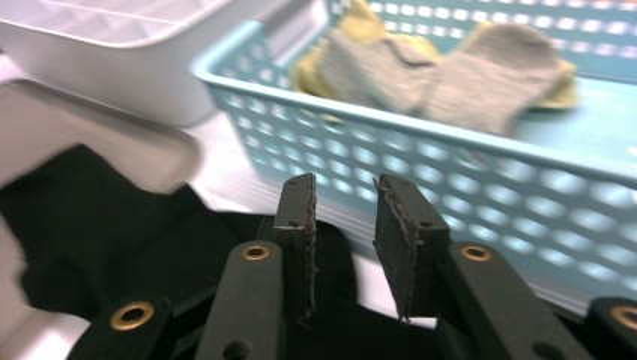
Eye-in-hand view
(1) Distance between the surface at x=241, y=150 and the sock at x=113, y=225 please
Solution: 0.098 metres
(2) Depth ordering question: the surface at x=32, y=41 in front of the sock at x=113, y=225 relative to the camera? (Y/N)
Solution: N
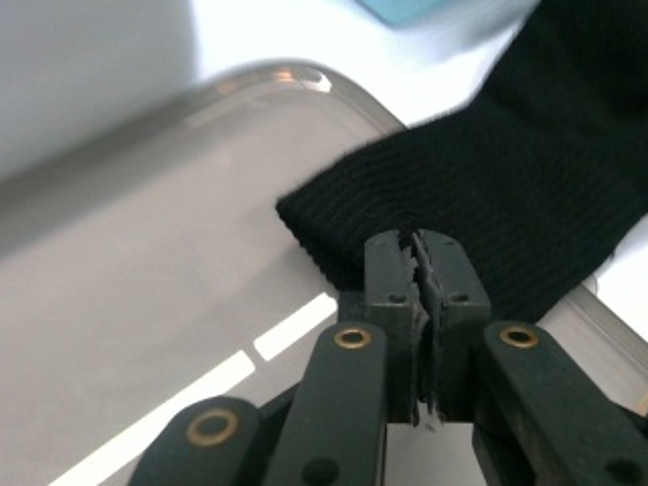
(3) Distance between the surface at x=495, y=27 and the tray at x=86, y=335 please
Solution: 0.201 metres
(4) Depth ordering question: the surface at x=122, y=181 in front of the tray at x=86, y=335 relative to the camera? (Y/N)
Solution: N
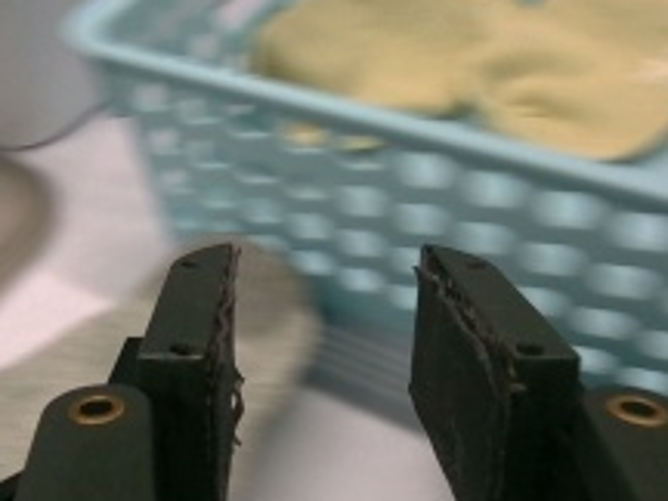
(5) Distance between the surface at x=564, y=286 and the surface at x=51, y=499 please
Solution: 0.127 metres
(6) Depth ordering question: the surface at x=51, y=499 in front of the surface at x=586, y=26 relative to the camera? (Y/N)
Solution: Y
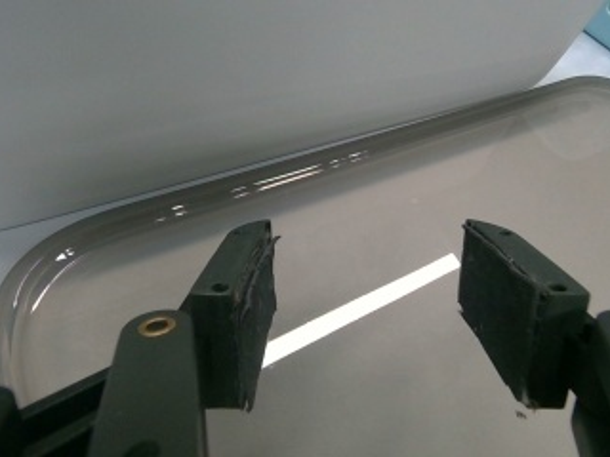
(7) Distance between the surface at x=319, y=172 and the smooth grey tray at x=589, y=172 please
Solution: 0.131 metres
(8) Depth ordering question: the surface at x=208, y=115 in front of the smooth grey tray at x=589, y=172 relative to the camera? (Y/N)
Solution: Y
